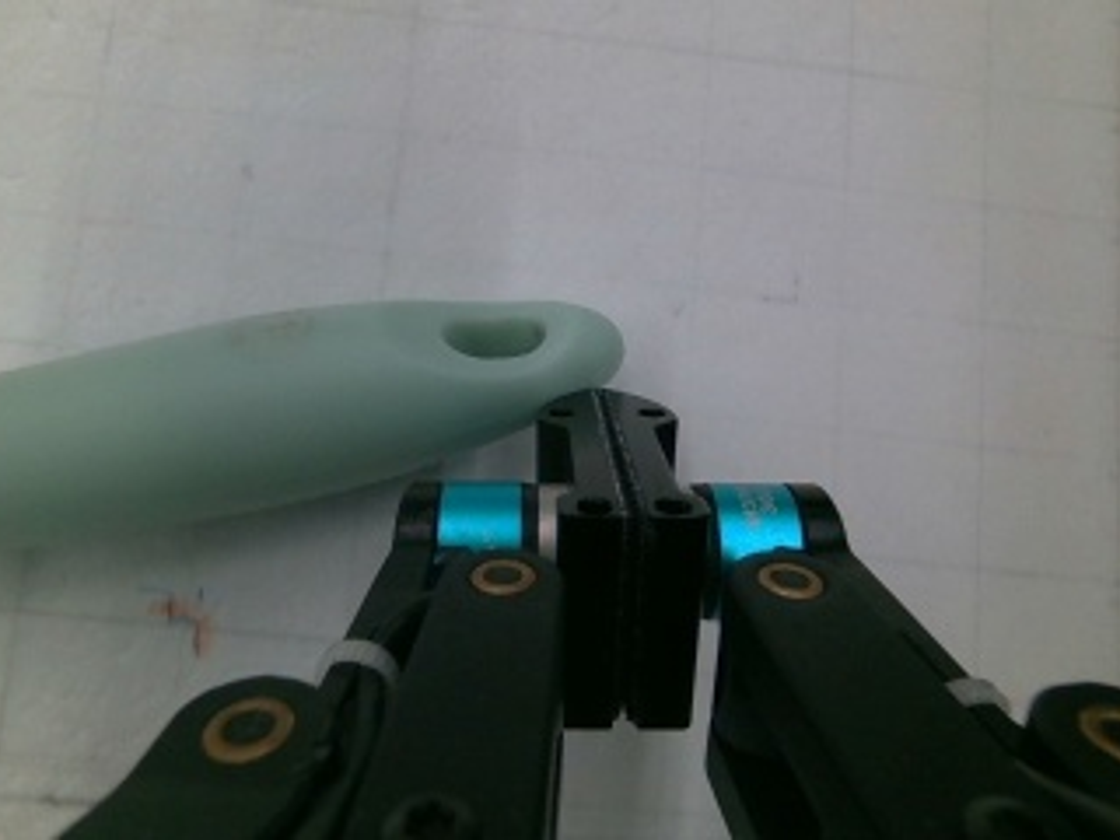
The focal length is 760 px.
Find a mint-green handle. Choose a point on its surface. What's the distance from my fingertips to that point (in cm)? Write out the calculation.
Where the fingertips would meet: pixel (594, 462), depth ≈ 11.2 cm
Mint-green handle: pixel (271, 411), depth ≈ 9.5 cm
Forward = object depth - fingertip depth = 9.5 - 11.2 = -1.7 cm
Right of the fingertips ≈ -4.2 cm
Down from the fingertips ≈ -0.7 cm
Straight-line distance = sqrt(forward^2 + right^2 + down^2) = sqrt((-1.7)^2 + (-4.2)^2 + (-0.7)^2) = 4.6 cm
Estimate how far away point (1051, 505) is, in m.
0.12
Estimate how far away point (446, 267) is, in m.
0.12
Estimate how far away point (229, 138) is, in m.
0.12
